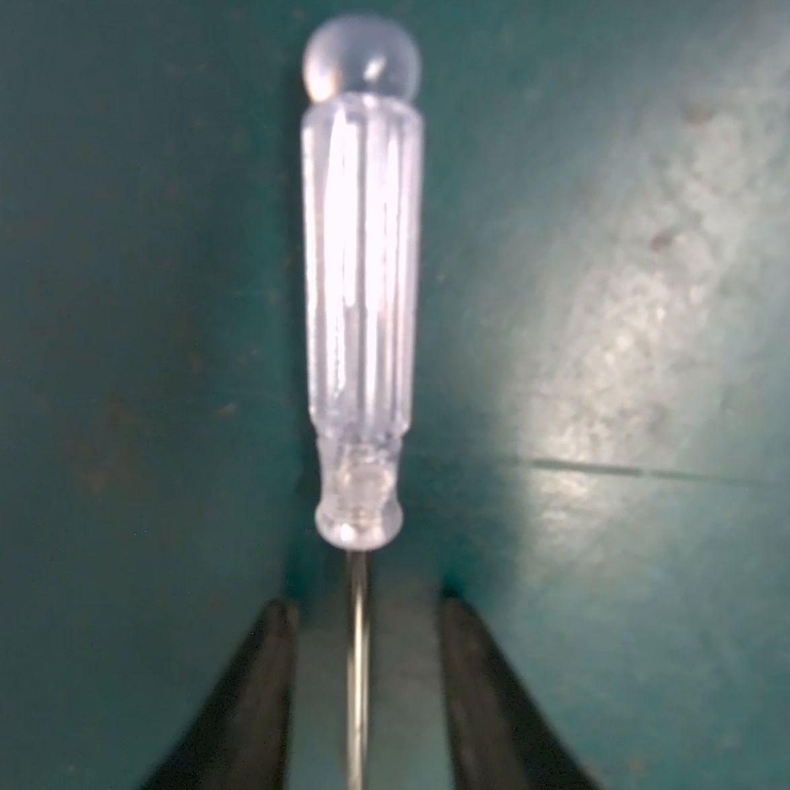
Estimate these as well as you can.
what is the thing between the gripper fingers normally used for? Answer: it's normally used for turning screws to tighten or loosen them.
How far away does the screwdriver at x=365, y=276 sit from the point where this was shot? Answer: approximately 7.0 centimeters
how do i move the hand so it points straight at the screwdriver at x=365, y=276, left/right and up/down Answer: left: 0.1 centimeters, then up: 6.9 centimeters
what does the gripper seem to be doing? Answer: lining up to grab the tool by its shaft
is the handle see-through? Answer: yes, it's clear
